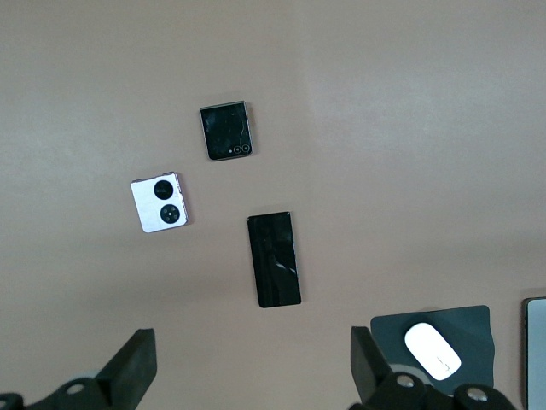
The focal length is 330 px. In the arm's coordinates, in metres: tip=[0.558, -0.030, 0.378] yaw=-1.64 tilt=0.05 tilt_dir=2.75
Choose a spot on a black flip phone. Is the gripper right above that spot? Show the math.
Black flip phone: at (270, 231)
Spot straight below the gripper: (273, 215)
Error right in the picture ~ -0.006 m
Error up in the picture ~ -0.025 m
Picture right, in the arm's axes = (cos(yaw), sin(yaw)) = (cos(-1.64), sin(-1.64)) = (-0.069, -0.998)
Picture up, in the arm's axes = (-sin(yaw), cos(yaw)) = (0.998, -0.069)
Move = error right * picture right + error up * picture up = -0.006 * (-0.069, -0.998) + (-0.025) * (0.998, -0.069) = (-0.025, 0.008) m
Goal = tip + move = (0.558, -0.030) + (-0.025, 0.008) = (0.533, -0.022) m
Length of the move = sqrt((-0.025)**2 + 0.008**2) = 0.026 m
Lined up (within 0.02 m)? 0.026 >= 0.02, so no
